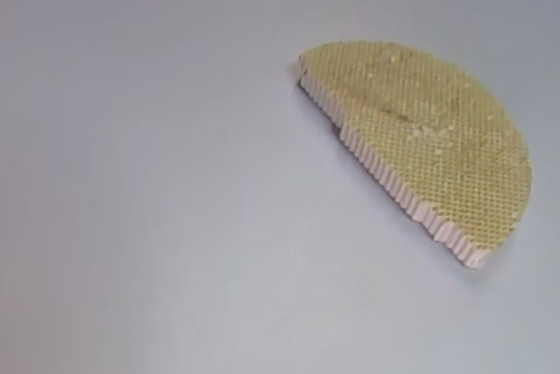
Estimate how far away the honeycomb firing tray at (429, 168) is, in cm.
17.4
